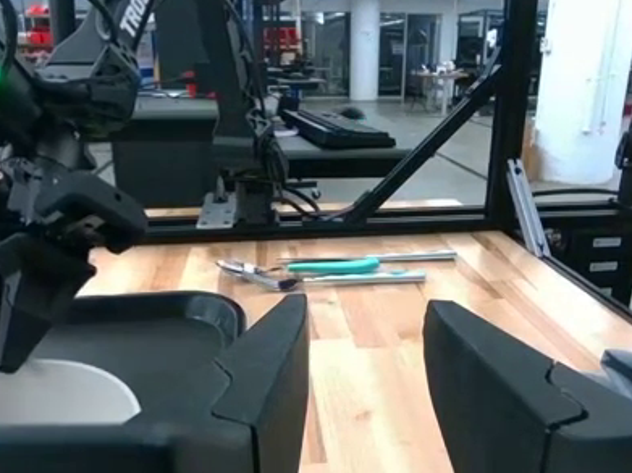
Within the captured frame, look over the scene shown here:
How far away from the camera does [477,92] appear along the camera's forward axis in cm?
68.9

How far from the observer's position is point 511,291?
1.876 ft

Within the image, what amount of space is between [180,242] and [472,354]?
2.130ft

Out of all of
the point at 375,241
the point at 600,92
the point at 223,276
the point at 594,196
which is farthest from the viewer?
the point at 600,92

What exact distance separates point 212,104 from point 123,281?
550mm

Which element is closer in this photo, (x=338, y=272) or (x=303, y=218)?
(x=338, y=272)

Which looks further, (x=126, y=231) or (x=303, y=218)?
(x=303, y=218)

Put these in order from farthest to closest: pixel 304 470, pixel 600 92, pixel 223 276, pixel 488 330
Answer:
pixel 600 92 → pixel 223 276 → pixel 304 470 → pixel 488 330

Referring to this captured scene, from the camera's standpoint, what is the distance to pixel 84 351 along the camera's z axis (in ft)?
1.501

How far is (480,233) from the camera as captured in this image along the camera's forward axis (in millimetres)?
732

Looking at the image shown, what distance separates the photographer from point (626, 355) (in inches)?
14.45

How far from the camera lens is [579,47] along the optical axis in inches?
130.17

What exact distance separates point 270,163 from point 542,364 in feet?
2.120

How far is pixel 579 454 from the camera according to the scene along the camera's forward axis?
0.176ft

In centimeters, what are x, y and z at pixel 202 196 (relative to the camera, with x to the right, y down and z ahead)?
(-20.8, -7.4, 96.3)

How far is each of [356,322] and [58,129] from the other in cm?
30.8

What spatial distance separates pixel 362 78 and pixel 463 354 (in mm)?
4474

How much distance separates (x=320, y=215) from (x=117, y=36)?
1.285ft

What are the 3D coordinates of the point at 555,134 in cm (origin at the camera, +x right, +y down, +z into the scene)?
(163.6, -69.8, 354.6)

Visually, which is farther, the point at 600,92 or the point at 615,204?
the point at 600,92

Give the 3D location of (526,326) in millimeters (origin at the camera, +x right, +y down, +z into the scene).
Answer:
(202, 87, 504)

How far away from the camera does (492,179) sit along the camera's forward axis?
0.732 metres

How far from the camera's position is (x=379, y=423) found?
1.252 ft
